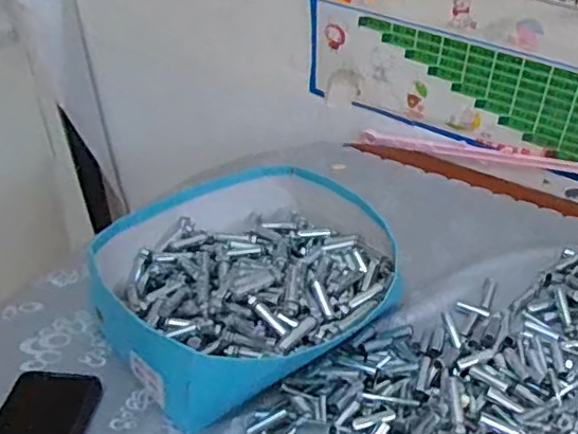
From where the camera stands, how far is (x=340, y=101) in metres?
1.024

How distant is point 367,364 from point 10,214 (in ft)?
3.296

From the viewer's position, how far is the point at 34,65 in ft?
4.237

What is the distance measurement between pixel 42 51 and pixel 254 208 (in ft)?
2.390

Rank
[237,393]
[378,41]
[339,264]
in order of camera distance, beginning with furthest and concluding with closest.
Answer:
[378,41]
[339,264]
[237,393]

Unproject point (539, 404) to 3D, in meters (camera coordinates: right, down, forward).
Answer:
(0.237, 0.177, 0.566)

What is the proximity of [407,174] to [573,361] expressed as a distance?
1.344ft

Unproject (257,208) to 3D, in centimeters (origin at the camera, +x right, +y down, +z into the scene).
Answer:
(-3.5, -1.0, 78.4)

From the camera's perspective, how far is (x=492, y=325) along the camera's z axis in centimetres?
65.5

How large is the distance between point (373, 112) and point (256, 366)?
0.563 metres

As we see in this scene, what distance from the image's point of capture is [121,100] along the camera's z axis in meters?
1.354

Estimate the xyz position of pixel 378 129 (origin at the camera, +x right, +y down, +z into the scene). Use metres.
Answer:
(0.148, -0.139, 1.008)

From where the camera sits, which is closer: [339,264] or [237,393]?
[237,393]

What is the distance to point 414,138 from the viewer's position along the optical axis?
0.975 m

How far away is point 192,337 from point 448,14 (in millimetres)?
553

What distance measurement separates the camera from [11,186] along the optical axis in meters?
1.342

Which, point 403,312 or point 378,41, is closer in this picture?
point 403,312

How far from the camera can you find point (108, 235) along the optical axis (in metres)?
0.667

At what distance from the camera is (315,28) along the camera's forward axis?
3.191 feet

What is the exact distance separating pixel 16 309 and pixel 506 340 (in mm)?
521

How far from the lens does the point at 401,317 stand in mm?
671

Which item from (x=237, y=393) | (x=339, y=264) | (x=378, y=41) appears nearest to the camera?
(x=237, y=393)
